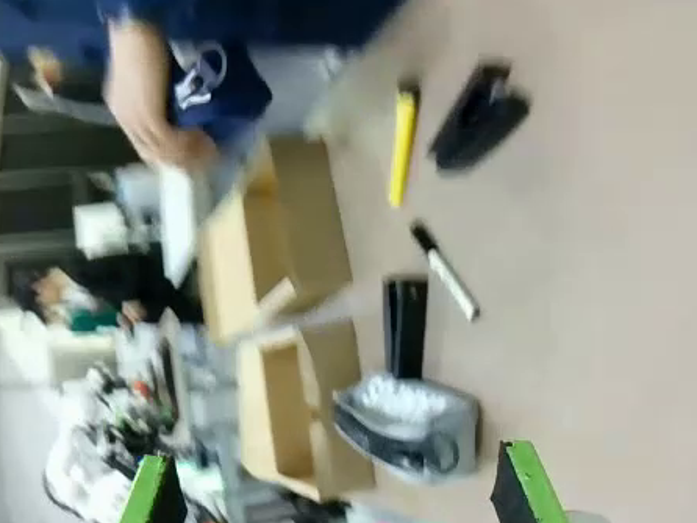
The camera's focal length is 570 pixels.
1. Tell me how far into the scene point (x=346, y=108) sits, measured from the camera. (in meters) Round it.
0.76 m
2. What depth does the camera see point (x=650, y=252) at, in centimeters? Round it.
36 cm
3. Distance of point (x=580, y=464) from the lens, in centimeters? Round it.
42 cm
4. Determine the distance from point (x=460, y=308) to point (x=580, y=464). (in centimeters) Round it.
20 cm
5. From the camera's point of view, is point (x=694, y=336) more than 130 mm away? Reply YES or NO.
YES
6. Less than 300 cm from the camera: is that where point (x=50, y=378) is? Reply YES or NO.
NO
